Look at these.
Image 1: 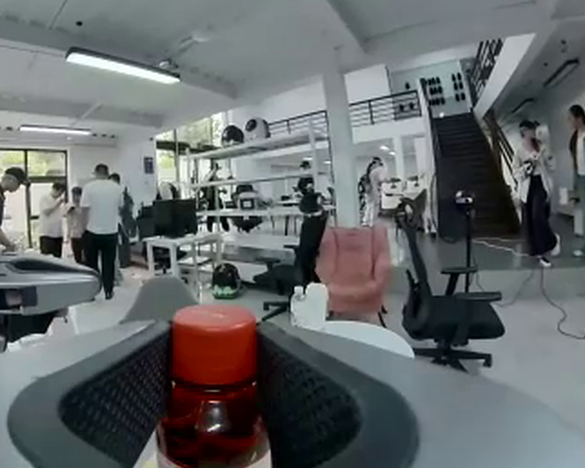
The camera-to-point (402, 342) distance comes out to 106 centimeters.
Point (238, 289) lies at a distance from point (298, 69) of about 288 centimeters.
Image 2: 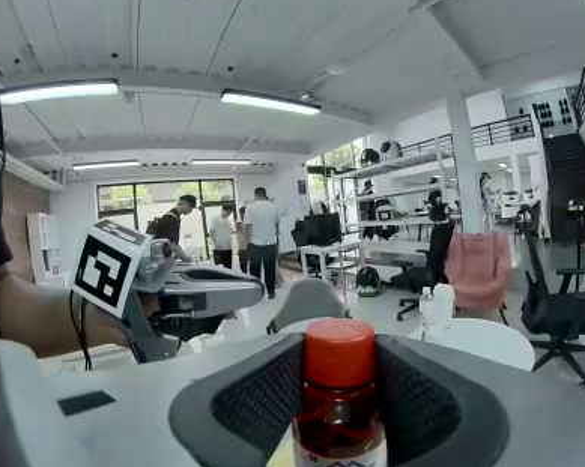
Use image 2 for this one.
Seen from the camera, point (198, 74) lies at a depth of 220 centimeters.
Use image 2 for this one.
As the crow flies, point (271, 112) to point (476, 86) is 292 centimeters.
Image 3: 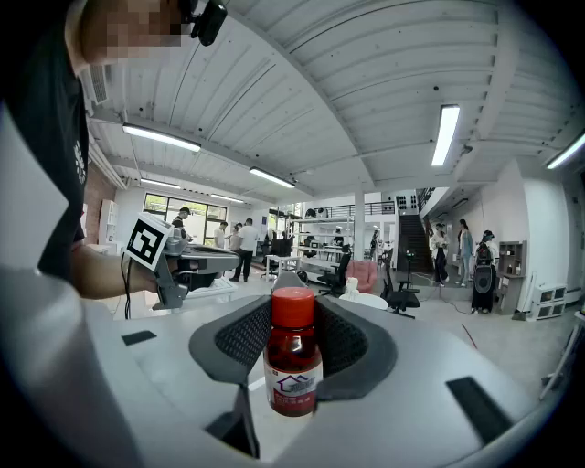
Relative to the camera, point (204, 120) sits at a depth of 156 centimeters.
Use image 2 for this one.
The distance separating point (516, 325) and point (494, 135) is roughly 758 centimeters.
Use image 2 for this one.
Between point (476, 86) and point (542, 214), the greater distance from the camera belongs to point (542, 214).
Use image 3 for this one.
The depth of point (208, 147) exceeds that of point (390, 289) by 36 centimeters.
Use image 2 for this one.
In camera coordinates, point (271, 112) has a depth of 332 centimeters.
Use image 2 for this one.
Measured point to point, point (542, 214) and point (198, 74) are 577 centimeters apart.
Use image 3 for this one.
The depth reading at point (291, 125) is 178 centimeters.
